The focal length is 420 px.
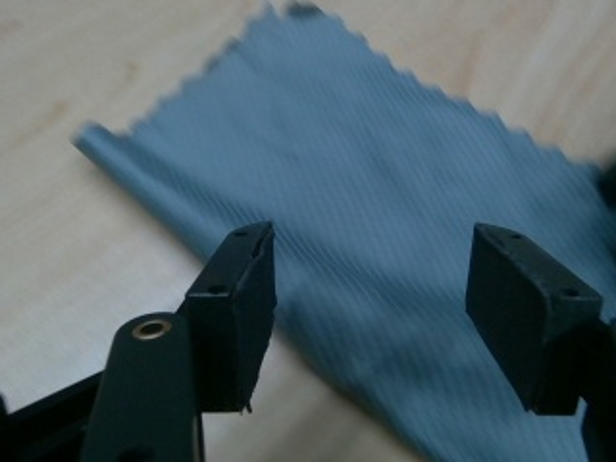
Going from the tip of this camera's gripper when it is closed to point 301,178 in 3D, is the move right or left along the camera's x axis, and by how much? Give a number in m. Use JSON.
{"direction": "left", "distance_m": 0.018}

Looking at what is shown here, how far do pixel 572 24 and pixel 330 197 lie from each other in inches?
6.34

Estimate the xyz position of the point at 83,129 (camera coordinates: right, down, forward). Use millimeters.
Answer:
(-82, -37, 157)

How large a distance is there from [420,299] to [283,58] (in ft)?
0.40

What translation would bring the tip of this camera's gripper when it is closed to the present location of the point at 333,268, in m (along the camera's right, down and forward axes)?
(-0.007, 0.005, 0.023)

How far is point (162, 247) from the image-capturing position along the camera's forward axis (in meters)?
0.14

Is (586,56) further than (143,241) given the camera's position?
Yes

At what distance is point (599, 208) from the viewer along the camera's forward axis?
5.77 inches

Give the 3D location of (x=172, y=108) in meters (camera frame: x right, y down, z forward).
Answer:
(-0.054, -0.049, 0.170)

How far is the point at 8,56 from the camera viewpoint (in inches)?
7.34

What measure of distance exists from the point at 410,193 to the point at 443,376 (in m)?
0.06

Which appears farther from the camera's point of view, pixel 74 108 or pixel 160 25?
pixel 160 25

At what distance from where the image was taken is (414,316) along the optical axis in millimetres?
129

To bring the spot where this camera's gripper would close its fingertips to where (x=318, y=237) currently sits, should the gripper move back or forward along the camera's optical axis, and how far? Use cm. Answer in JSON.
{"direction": "forward", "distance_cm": 2.7}

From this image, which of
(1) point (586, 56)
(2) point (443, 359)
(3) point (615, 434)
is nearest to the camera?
(3) point (615, 434)

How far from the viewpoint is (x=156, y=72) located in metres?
0.18

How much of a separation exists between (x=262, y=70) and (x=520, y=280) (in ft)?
0.48

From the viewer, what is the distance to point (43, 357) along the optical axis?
12.7cm

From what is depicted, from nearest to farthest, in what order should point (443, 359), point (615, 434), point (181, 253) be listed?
1. point (615, 434)
2. point (443, 359)
3. point (181, 253)

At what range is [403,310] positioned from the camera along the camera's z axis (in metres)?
0.13

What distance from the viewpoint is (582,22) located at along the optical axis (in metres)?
0.20

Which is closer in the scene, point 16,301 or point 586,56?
point 16,301

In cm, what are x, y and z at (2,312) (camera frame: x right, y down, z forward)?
(-9.4, 2.5, 13.3)

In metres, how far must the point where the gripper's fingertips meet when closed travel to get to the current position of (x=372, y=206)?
0.04

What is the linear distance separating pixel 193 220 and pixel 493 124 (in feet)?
0.40

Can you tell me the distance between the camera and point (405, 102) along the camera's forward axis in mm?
170
